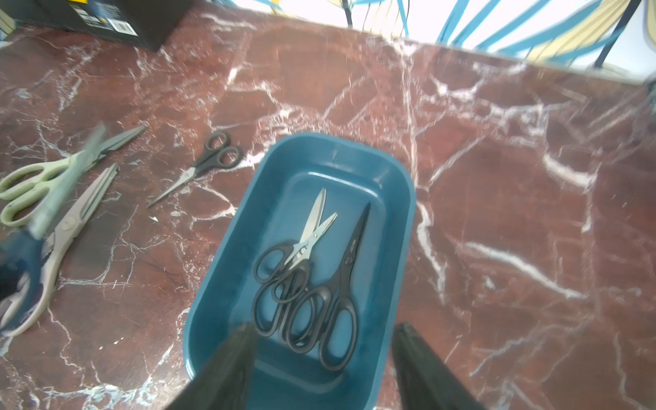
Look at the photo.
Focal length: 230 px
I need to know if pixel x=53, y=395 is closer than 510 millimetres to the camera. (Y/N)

Y

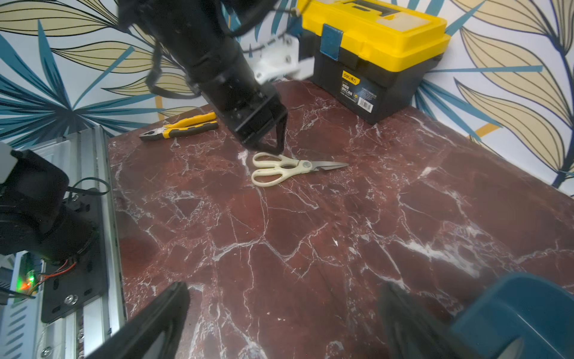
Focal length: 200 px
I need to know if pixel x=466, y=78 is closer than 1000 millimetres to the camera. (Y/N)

Y

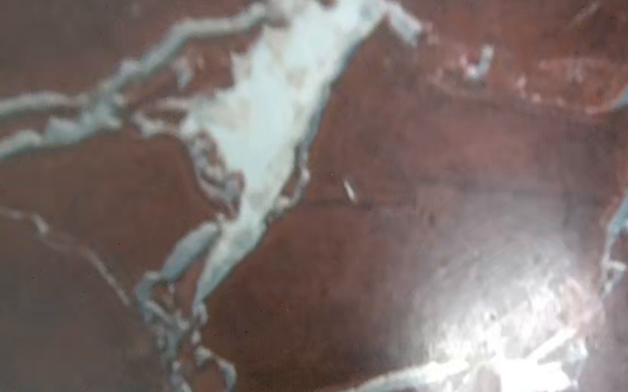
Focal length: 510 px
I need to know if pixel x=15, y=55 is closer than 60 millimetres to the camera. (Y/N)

N

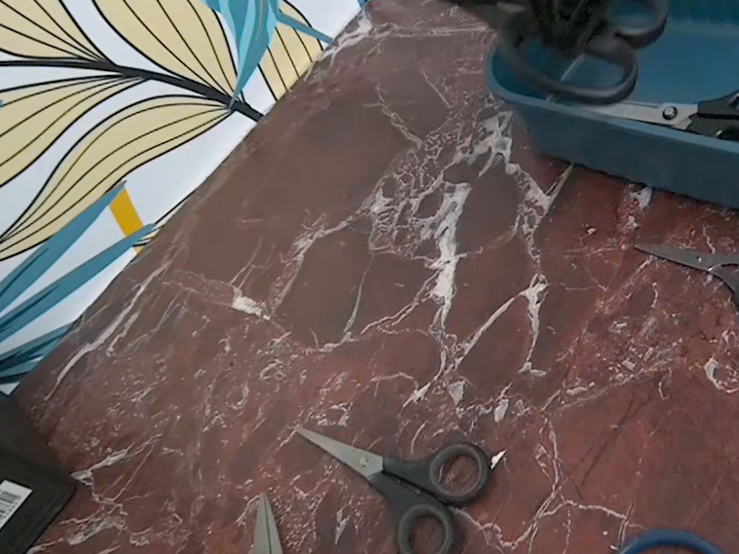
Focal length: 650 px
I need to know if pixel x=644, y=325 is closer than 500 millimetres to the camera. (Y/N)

Y

